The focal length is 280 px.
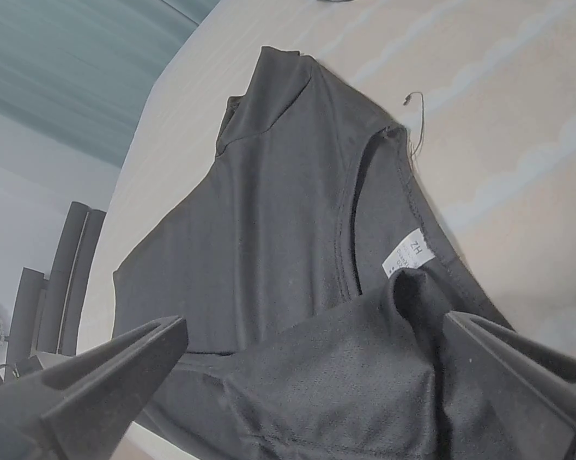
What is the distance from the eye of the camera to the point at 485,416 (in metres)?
0.099

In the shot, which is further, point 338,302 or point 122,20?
point 122,20

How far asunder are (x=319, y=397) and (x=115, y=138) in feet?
8.325

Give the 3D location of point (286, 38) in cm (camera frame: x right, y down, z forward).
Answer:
(-0.5, -26.7, 34.1)

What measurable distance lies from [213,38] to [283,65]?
58.6 cm

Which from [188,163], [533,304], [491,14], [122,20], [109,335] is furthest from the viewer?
[122,20]

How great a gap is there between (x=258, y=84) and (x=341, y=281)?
9.70 inches

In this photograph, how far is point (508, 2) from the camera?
0.125 metres

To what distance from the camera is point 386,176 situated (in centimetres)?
17.5

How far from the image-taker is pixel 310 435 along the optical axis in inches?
6.30

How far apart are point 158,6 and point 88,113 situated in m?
1.068

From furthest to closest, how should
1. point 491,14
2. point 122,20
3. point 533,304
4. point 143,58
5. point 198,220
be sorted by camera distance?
point 143,58, point 122,20, point 198,220, point 491,14, point 533,304

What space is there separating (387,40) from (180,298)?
35.3 cm

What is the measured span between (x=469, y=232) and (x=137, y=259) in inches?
20.35

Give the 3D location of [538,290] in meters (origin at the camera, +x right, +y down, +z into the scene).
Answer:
(0.113, 0.033, 0.102)

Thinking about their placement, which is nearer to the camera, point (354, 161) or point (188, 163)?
point (354, 161)

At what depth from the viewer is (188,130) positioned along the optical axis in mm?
512

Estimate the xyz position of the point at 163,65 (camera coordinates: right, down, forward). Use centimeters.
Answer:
(-82.0, -101.6, 152.7)

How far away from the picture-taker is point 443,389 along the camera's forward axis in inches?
4.64

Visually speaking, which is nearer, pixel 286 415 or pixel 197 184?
pixel 286 415

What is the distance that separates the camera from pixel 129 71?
5.022 ft

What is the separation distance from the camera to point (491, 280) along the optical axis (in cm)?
12.0

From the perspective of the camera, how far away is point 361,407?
0.461 ft
